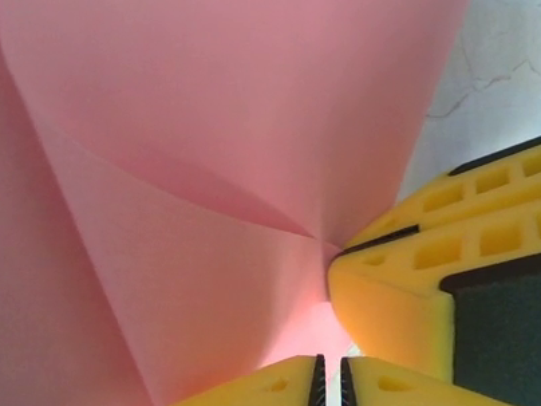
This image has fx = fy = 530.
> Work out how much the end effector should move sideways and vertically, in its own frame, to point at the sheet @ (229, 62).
left: 1.7 cm, then up: 5.3 cm
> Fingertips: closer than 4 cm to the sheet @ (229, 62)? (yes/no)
no
